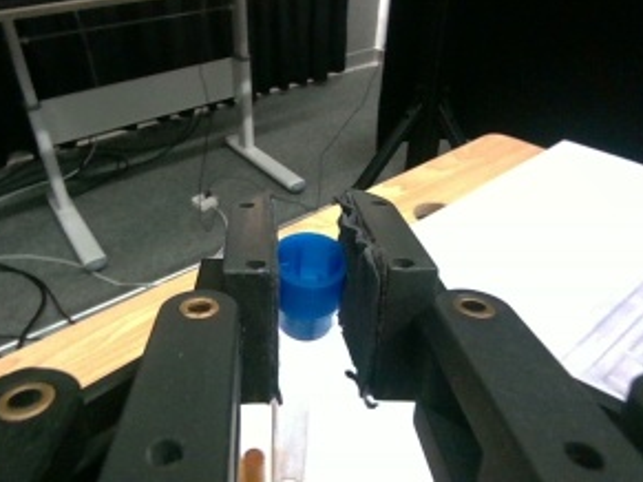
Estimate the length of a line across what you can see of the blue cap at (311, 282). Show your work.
Actual size ≈ 2.2 cm
Edges: (311, 233), (311, 339)
Size in pixels = 339 - 233 = 106 px
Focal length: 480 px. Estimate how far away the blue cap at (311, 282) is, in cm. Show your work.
Distance from the camera = focal length · actual size / size in pixels = 480 · 2.2 / 106 = 10.0 cm
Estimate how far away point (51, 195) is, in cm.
172.7
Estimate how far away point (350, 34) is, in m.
2.684
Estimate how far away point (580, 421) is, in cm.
5.0
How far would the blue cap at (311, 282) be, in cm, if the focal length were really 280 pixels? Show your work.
Distance from the camera = focal length · actual size / size in pixels = 280 · 2.2 / 106 = 5.8 cm
